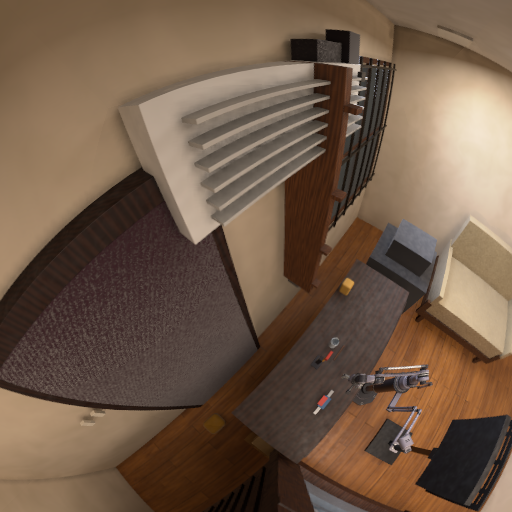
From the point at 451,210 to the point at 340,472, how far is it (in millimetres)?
3400

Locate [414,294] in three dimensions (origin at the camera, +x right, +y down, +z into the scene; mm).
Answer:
(1469, 357, 1633)

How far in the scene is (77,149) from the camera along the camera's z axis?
34.8 cm

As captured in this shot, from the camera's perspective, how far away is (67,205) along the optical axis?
0.395 metres

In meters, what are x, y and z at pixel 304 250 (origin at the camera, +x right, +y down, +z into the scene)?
(0.300, -0.034, 1.330)

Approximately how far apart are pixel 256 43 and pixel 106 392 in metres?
1.512

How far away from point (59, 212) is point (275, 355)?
2.359 metres

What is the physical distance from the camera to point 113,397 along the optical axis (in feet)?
2.399

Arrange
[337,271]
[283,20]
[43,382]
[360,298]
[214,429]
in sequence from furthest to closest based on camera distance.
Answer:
[337,271] > [214,429] > [360,298] > [283,20] > [43,382]

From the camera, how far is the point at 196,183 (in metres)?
0.489

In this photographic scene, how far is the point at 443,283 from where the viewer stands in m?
1.804

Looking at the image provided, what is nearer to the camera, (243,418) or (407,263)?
(243,418)

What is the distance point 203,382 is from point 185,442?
1.085 meters

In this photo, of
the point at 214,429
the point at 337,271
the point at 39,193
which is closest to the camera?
the point at 39,193

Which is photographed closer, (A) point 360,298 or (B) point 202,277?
(B) point 202,277

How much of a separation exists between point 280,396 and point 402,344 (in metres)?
1.870

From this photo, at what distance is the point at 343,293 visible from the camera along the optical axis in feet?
5.286

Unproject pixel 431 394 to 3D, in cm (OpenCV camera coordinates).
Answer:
(212.5, 167.7, 164.9)

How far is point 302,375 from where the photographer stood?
1.303m

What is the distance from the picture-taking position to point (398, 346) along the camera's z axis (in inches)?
83.08

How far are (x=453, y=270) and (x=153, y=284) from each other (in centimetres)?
318.9

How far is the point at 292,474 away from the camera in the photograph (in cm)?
81.8

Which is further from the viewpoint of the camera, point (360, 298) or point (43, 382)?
point (360, 298)
